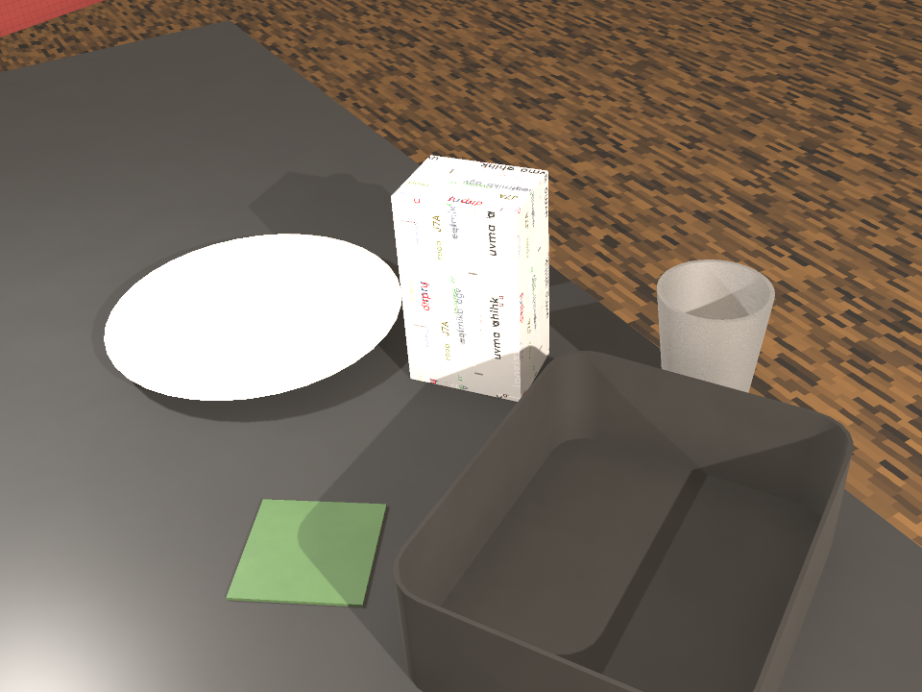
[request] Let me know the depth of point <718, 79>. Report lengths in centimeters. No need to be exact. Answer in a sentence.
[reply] Along the camera's viewing axis, point <718, 79> is 303 cm out.
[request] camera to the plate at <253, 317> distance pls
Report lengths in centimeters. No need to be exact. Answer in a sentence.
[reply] From the look of it, the plate at <253, 317> is 89 cm from the camera.
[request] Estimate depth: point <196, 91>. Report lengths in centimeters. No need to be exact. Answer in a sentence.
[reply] The picture puts point <196, 91> at a depth of 133 cm.
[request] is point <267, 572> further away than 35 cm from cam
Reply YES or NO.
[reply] YES
